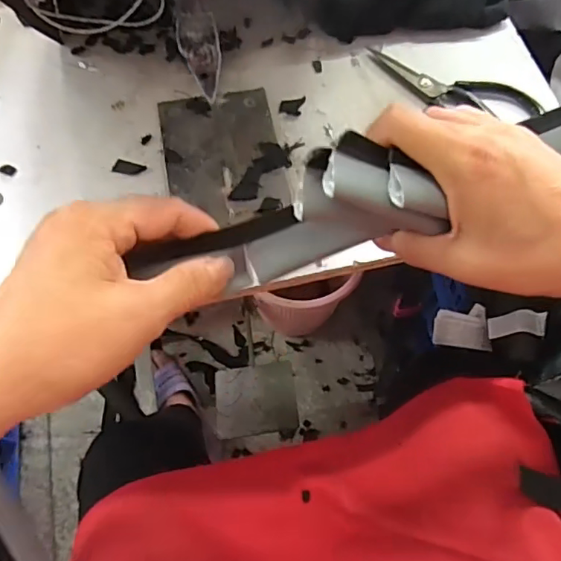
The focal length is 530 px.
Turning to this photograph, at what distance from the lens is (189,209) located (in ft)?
0.86

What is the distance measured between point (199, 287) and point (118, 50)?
0.33 metres

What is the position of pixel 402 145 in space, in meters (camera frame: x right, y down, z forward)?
(0.057, -0.063, 0.241)

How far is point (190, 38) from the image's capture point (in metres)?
0.27

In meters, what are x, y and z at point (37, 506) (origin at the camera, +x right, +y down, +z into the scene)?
(-0.429, 0.402, 0.990)

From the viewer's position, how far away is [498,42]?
484 millimetres

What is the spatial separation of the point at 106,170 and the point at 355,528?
0.37 metres

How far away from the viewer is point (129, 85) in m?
0.47

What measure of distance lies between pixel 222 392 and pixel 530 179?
0.68 m

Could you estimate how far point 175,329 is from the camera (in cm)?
109.5

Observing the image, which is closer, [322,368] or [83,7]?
[83,7]

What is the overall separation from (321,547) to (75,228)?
0.36m

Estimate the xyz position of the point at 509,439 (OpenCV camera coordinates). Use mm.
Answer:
(215, 148, 478)

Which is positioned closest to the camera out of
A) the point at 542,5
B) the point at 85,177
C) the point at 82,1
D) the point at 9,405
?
the point at 9,405

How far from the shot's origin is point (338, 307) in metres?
1.03

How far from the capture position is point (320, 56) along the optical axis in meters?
0.48

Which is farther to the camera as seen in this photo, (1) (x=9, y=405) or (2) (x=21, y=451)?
(2) (x=21, y=451)

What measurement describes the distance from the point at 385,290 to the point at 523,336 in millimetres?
417

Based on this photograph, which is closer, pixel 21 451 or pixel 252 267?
pixel 252 267

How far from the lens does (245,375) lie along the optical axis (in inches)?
33.93

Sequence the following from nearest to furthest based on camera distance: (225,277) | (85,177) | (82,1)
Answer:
(225,277) < (85,177) < (82,1)

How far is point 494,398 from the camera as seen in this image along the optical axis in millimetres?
498

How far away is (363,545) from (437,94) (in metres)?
0.40
